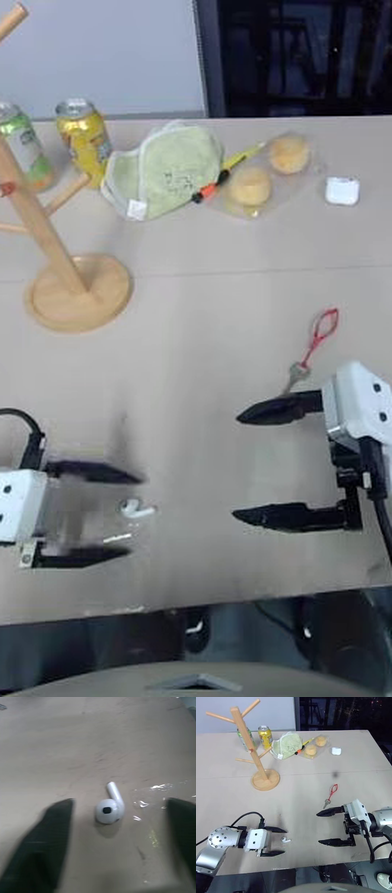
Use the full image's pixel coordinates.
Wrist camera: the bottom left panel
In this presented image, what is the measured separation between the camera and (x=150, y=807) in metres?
0.10

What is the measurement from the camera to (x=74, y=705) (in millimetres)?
178

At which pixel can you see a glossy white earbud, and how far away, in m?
(109, 808), 0.097 m

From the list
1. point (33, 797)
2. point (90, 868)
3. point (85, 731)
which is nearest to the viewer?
point (90, 868)

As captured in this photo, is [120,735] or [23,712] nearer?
[120,735]

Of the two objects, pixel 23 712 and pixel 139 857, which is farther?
pixel 23 712

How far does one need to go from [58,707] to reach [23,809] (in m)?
0.12

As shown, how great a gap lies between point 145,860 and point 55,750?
113mm

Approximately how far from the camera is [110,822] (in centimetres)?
9.7

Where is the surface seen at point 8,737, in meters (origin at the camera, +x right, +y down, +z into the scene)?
(-0.088, -0.057, 0.163)

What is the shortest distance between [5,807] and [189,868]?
12.2 centimetres

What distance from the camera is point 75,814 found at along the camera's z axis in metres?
0.11

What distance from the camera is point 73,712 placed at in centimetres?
17.2

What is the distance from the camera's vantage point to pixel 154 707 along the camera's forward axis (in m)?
0.16

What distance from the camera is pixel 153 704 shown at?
161 mm

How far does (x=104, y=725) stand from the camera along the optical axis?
15.3cm

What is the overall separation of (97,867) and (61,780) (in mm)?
68

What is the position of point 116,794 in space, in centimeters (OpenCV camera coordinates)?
(1.3, -0.1, 10.6)
